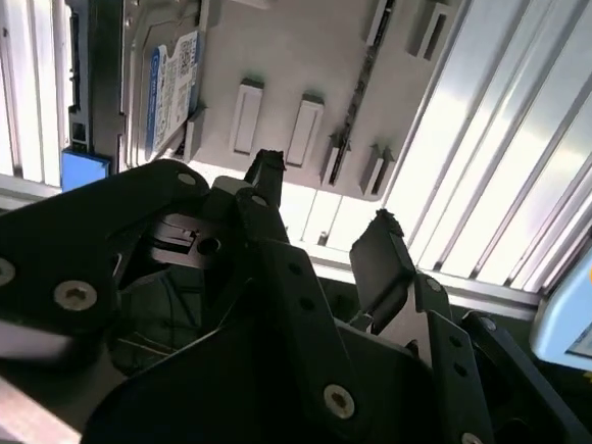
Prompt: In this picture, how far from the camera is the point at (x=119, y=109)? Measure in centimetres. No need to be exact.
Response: 17

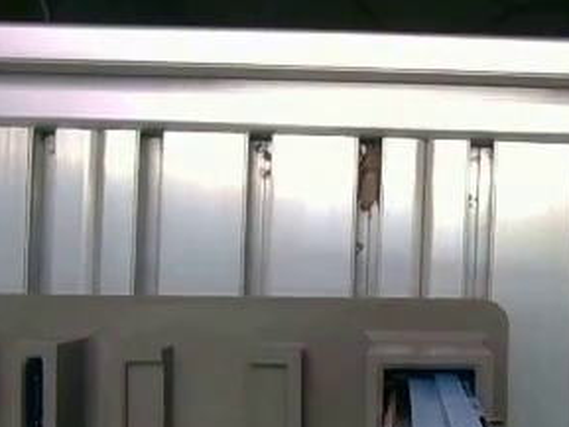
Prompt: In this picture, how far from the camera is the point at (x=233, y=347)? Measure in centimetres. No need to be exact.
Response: 28

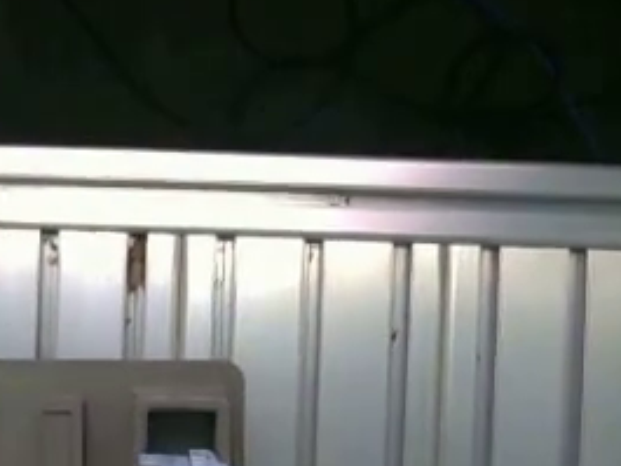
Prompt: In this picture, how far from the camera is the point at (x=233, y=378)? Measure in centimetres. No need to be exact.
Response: 41

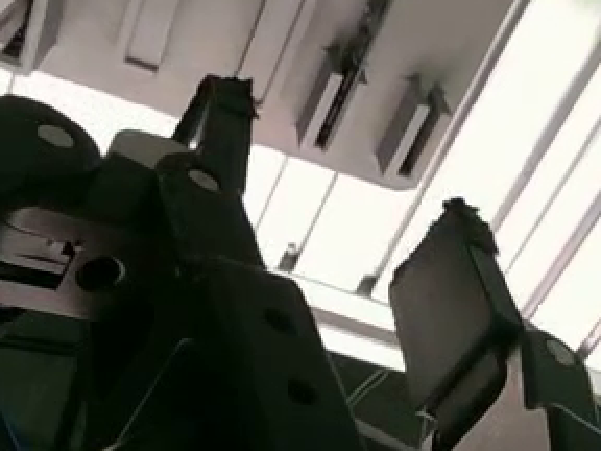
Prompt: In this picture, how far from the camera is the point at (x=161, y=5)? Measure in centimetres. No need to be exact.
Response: 31

